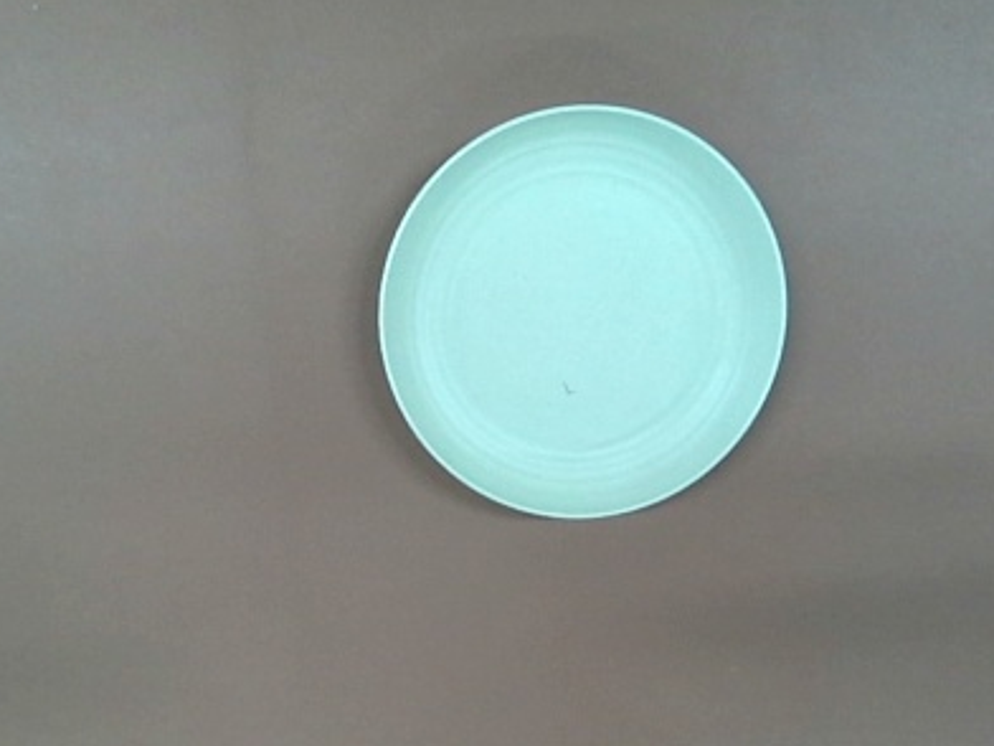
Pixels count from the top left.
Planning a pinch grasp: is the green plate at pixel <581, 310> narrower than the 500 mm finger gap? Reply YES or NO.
YES
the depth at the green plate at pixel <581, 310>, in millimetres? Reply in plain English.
The range from the camera to the green plate at pixel <581, 310> is 561 mm.
